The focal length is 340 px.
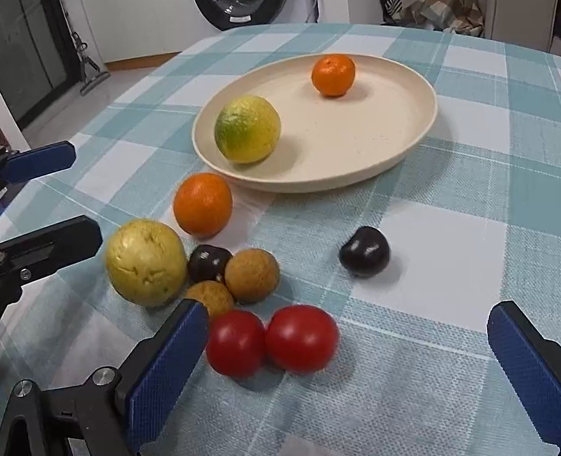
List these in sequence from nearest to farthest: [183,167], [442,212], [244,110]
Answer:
[442,212] < [244,110] < [183,167]

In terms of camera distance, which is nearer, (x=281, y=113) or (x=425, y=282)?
(x=425, y=282)

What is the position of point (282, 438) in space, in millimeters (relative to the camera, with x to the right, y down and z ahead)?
(-4, 94, 132)

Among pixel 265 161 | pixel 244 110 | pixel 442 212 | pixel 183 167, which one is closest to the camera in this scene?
pixel 442 212

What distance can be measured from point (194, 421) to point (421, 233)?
0.531 feet

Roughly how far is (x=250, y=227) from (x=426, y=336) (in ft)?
0.409

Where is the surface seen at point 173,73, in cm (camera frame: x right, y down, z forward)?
(-16.8, -22.1, 44.7)

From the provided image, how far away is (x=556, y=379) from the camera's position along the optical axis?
0.177 feet

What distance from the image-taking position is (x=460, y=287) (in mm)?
156

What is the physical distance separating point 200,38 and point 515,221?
1.732 m

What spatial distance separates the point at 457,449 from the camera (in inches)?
4.22

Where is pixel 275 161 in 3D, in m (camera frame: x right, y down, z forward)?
(-0.004, -0.049, 0.248)

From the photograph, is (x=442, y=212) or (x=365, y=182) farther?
(x=365, y=182)

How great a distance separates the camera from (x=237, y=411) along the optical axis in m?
0.145

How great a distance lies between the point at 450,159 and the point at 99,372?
9.36 inches

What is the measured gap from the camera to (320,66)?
27.7cm

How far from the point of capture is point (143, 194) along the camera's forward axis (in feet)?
0.878

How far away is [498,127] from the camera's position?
22.9 cm

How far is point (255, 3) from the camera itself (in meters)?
1.182

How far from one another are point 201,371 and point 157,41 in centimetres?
199.9

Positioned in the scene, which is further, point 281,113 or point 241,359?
point 281,113

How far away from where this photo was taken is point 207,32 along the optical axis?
1.448 meters

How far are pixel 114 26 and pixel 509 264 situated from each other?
2.378 meters
